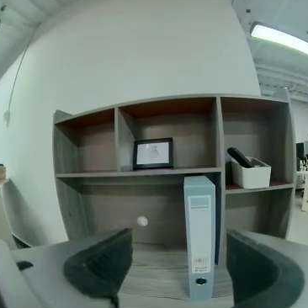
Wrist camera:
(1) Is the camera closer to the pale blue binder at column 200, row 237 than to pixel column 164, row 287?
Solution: yep
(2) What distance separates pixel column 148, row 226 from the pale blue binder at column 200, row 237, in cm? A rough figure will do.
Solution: 34
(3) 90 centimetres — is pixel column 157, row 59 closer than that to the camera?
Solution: yep
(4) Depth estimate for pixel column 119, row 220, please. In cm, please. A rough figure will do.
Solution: 52
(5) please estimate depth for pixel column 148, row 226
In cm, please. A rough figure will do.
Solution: 49
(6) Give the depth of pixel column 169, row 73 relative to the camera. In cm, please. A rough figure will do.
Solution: 50
